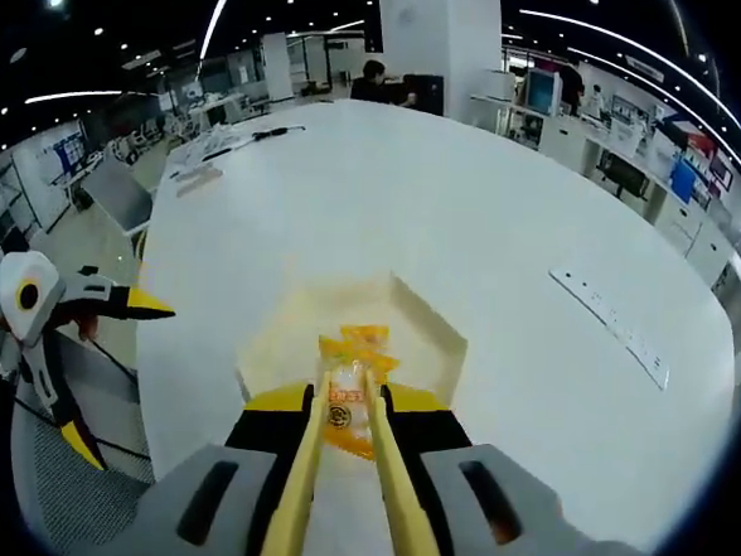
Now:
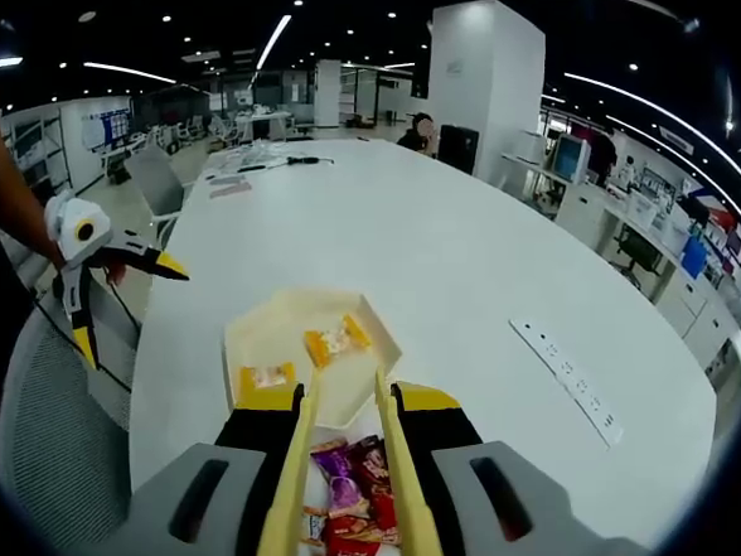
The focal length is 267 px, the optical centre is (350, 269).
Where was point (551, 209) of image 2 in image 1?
[529, 144]
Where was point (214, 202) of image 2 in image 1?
[185, 200]
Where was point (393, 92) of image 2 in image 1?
[344, 53]
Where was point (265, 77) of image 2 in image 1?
[210, 66]
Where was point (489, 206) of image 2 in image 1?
[482, 148]
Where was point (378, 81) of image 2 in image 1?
[326, 45]
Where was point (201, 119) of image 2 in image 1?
[154, 121]
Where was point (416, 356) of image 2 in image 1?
[473, 334]
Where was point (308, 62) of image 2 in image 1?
[251, 40]
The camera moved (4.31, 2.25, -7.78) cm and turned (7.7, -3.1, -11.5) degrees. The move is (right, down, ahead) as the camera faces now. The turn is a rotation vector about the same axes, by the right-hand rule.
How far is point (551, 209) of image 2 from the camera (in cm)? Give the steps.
Match in image 1: (529, 144)
Lens distortion: too large to triangulate
Depth by eye ≈ 255.8 cm
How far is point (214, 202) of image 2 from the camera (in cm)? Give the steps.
Match in image 1: (185, 200)
Lens distortion: too large to triangulate
Depth by eye ≈ 73.2 cm
